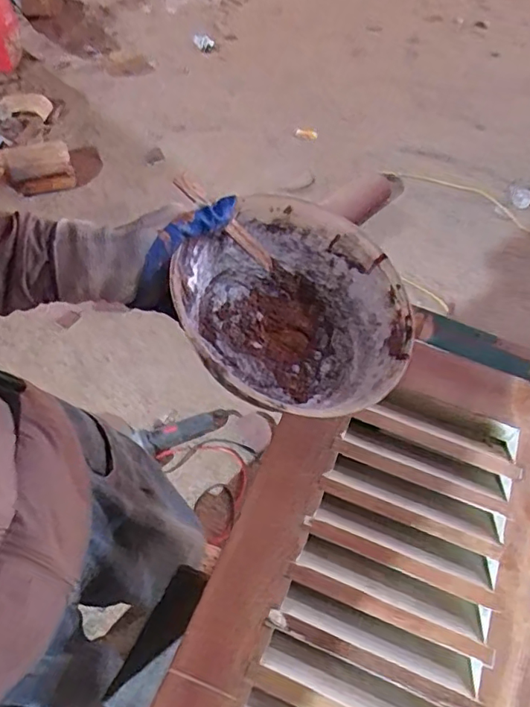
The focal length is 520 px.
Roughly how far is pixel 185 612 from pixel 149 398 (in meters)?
0.945

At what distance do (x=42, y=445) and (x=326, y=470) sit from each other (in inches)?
9.74

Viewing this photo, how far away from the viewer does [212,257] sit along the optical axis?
1.594 ft

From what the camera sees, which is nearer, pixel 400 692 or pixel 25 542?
pixel 25 542

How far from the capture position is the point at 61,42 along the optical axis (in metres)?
2.430

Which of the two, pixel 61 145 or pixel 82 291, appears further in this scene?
pixel 61 145

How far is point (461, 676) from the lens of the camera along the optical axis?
15.94 inches

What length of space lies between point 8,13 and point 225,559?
2.681 meters

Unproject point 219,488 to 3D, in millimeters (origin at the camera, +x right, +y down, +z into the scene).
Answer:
(-117, 346, 1340)

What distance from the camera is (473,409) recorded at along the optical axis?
0.535m

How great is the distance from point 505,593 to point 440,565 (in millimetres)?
55

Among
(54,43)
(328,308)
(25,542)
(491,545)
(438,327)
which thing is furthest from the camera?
(54,43)

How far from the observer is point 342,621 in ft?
1.387

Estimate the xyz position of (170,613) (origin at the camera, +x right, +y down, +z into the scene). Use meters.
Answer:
(-0.107, 0.296, 0.595)

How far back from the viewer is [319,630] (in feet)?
1.353

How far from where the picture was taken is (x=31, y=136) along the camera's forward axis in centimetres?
207.6

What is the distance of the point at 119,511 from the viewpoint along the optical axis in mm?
535

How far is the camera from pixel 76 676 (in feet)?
1.854

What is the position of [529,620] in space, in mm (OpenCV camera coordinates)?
(217, 219, 424)

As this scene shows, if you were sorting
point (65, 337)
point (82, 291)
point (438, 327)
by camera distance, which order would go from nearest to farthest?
1. point (82, 291)
2. point (438, 327)
3. point (65, 337)

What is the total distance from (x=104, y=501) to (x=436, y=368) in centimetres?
36.1

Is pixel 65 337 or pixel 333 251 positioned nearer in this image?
pixel 333 251

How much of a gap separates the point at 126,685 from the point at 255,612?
236 millimetres
